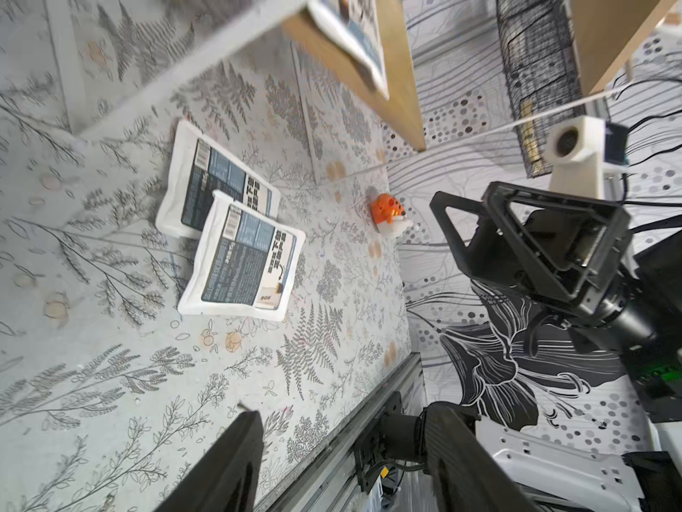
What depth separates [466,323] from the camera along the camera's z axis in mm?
739

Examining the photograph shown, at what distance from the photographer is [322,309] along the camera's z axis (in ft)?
1.319

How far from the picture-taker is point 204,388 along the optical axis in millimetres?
234

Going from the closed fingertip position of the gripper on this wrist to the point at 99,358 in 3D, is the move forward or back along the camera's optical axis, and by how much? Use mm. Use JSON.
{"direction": "forward", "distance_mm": 82}

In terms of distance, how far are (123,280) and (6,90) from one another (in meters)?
0.114

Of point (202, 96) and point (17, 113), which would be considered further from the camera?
point (202, 96)

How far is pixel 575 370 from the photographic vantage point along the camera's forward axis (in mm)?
638

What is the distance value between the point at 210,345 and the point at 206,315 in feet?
0.082

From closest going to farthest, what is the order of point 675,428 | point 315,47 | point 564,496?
point 315,47 → point 675,428 → point 564,496

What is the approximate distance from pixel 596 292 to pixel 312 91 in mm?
444

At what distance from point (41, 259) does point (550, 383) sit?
0.859 metres

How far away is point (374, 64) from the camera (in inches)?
6.85

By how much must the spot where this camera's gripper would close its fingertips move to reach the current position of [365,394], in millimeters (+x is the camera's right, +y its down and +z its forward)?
(40, 163, 382)

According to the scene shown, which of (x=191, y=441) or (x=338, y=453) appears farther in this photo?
(x=338, y=453)

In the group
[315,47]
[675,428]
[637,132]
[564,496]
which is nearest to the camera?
[315,47]

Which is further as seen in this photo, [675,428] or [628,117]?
[628,117]

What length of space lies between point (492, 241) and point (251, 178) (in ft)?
0.805

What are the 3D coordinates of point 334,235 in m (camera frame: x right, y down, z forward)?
(-0.010, -0.031, 0.464)

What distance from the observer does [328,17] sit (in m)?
0.133

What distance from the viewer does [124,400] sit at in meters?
0.185

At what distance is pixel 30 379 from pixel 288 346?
0.694ft

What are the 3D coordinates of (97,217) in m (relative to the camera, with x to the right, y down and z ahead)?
(-0.159, -0.024, 0.187)

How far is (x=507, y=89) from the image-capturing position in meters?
0.647

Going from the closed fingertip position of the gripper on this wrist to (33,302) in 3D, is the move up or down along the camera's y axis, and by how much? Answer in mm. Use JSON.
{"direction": "up", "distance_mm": 27}

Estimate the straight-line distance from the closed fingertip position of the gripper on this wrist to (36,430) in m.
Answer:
0.172

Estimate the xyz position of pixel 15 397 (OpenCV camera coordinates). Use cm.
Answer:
(-16.6, 6.7, 14.5)

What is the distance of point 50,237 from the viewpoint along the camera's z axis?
166mm
